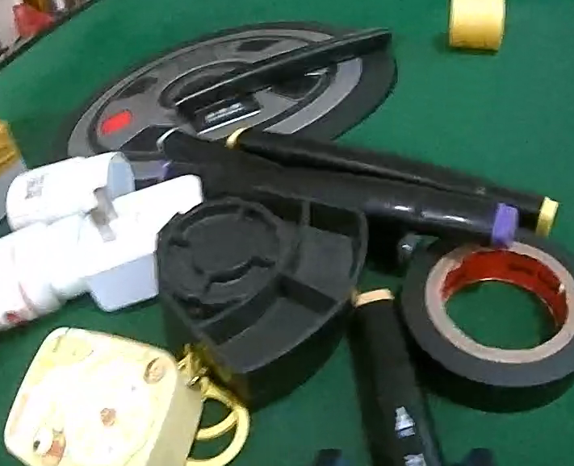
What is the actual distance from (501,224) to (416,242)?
0.107 feet

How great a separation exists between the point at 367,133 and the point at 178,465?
0.17 m

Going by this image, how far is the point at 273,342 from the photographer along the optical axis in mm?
128

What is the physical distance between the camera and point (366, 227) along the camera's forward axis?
0.483ft

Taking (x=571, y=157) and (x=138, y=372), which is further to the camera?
(x=571, y=157)

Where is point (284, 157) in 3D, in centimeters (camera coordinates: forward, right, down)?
(20.7, -0.2, -3.2)

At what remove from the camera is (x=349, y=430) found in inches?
5.05

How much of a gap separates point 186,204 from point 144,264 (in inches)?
1.06

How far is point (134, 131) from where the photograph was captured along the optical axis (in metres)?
0.29

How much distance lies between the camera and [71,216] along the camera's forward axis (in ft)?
0.62

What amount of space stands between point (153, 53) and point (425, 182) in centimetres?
30.2

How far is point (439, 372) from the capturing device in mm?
124

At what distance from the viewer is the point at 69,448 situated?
4.71 inches

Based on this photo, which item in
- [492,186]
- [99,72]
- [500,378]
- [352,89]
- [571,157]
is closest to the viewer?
[500,378]

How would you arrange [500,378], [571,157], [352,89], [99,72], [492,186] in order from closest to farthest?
[500,378] → [492,186] → [571,157] → [352,89] → [99,72]

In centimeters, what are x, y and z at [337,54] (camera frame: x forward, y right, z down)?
(29.6, 2.6, -11.2)

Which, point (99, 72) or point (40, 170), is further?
point (99, 72)

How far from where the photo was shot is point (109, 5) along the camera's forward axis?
2.035 feet

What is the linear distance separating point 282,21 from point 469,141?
0.766 feet

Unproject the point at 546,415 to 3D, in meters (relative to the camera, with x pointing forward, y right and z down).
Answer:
(0.117, 0.071, 0.050)

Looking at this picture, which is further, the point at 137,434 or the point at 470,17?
the point at 470,17

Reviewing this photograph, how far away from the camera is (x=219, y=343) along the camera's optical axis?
5.08 inches

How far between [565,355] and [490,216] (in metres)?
0.04
